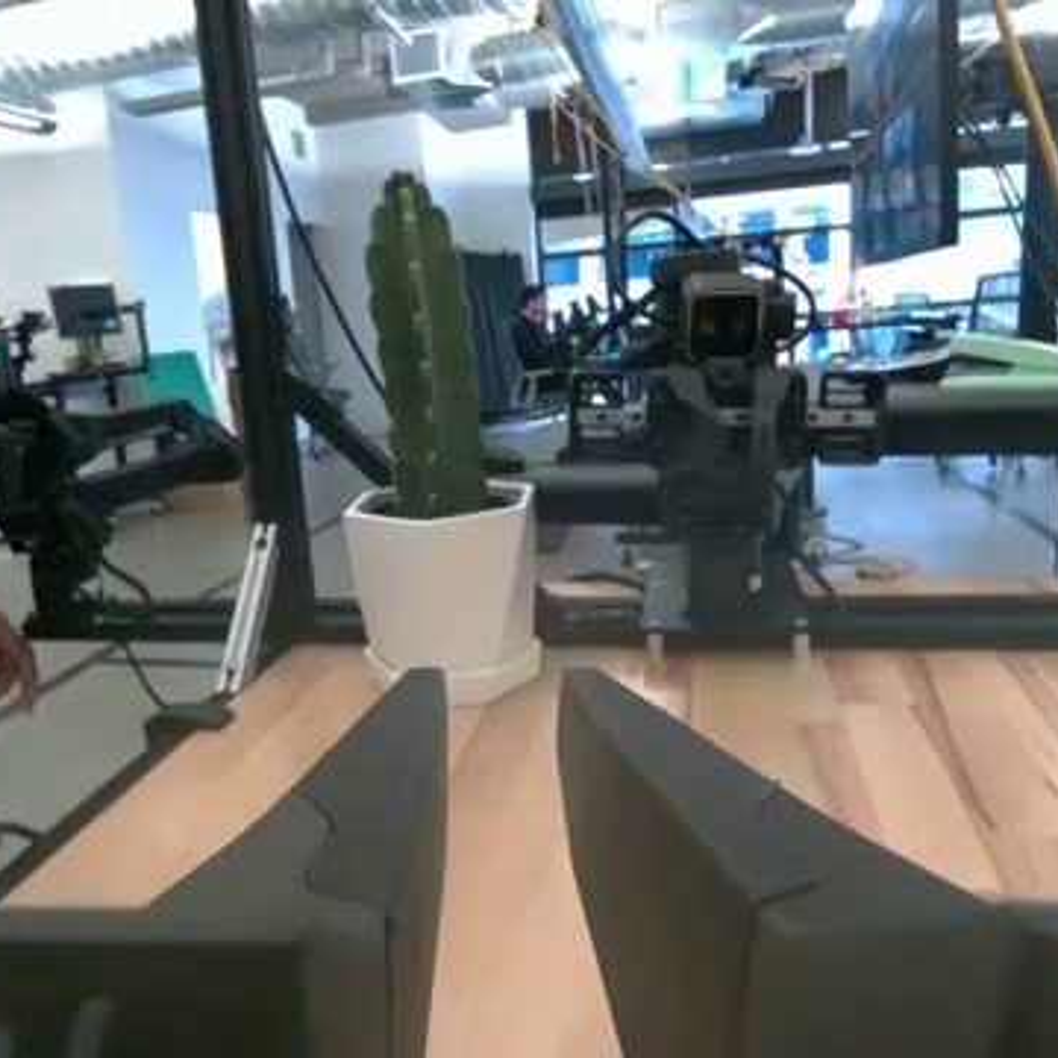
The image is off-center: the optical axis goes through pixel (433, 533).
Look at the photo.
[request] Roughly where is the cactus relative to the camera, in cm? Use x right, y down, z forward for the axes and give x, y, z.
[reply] -0.6, -15.3, 63.8
